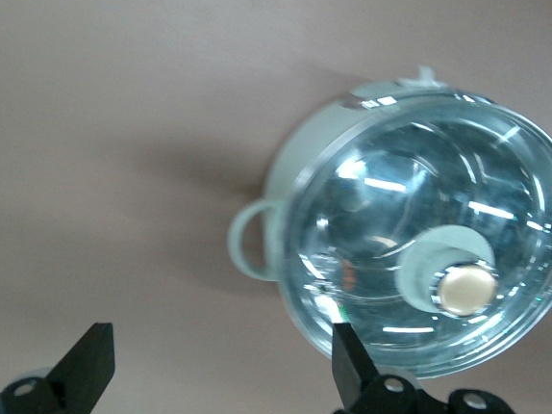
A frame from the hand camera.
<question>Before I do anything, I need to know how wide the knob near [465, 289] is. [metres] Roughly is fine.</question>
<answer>0.04 m.</answer>
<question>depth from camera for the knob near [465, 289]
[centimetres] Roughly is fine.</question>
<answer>23 cm.</answer>
